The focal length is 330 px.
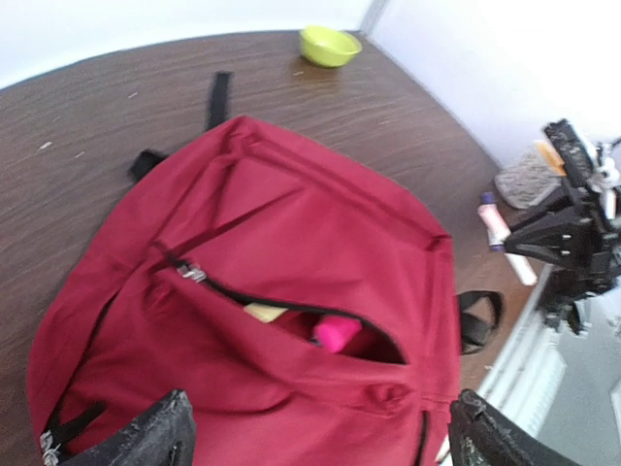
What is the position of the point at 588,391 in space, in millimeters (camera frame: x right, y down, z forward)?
(479, 265, 403)

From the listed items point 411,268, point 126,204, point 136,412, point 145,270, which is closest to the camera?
point 136,412

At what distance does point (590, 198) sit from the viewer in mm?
221

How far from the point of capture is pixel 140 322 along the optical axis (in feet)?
0.706

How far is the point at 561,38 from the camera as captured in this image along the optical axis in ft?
1.474

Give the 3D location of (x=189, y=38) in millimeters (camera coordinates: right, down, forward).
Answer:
(-231, -365, 474)

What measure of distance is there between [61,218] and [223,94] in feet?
0.909

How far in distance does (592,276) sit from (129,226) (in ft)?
1.417

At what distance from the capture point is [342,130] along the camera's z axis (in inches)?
18.69

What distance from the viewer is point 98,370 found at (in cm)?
19.4

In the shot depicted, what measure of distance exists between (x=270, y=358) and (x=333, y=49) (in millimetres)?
515

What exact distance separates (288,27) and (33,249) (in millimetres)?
645

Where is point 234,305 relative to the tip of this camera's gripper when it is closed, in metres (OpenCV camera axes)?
(-0.057, -0.012, 0.115)

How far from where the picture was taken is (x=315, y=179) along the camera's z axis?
0.329 meters

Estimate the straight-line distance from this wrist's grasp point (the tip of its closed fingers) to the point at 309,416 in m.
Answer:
0.142

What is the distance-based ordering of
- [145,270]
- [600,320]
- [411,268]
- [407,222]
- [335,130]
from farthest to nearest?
[600,320] → [335,130] → [407,222] → [411,268] → [145,270]

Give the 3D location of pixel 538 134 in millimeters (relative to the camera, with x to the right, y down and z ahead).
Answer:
(485, -240, 587)

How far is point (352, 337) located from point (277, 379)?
0.239 feet

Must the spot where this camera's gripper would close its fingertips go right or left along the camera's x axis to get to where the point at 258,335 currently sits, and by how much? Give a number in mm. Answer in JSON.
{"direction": "left", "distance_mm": 42}

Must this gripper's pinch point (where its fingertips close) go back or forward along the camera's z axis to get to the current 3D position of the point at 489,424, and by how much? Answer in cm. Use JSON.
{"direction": "back", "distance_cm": 2.4}

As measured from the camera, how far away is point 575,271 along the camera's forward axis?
0.800 feet

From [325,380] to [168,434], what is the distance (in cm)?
16.0

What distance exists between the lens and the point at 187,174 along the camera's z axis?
0.975 feet

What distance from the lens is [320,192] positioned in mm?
318

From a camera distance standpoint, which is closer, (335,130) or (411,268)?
(411,268)

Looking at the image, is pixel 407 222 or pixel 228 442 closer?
pixel 228 442

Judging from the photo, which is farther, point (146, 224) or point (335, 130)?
point (335, 130)
